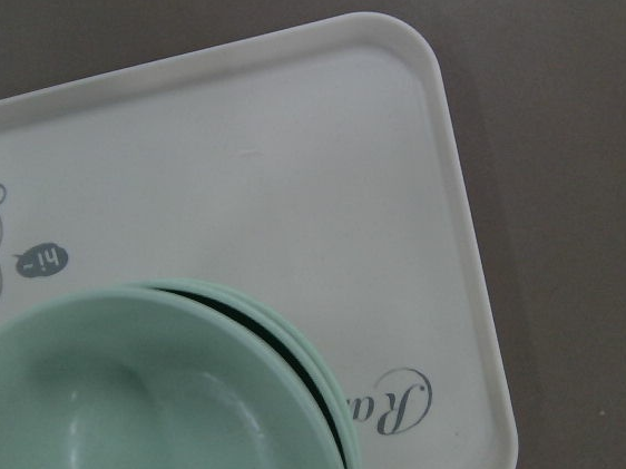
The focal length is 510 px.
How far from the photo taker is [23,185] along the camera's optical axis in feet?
0.84

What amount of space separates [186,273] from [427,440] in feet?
0.43

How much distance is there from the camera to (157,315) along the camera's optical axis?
0.21 metres

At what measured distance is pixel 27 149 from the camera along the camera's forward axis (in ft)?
0.84

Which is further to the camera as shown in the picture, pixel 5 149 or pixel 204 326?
pixel 5 149

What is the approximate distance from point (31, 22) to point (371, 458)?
0.27 m

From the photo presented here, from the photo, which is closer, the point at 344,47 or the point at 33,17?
the point at 344,47

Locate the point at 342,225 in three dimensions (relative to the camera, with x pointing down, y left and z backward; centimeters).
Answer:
(-0.4, -1.3, -23.5)

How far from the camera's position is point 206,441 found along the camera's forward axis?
216mm

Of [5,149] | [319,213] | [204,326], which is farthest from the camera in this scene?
[5,149]

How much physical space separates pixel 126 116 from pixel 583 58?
0.695 feet

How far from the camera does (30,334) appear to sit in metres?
0.21

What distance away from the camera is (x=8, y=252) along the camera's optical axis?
0.835ft

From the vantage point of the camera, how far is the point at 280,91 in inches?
9.51

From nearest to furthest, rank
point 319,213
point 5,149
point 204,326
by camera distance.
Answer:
point 204,326 → point 319,213 → point 5,149

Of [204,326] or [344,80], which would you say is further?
[344,80]

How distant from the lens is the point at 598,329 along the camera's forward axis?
0.22 metres

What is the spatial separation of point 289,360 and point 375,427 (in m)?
0.05

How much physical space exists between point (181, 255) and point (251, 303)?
4.1cm

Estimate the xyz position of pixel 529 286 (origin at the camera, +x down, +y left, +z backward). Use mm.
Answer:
(23, -93, -225)

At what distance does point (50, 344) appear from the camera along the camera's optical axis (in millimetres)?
207

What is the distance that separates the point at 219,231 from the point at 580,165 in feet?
0.53

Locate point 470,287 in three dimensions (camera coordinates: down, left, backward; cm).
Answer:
(2.3, -6.8, -22.5)
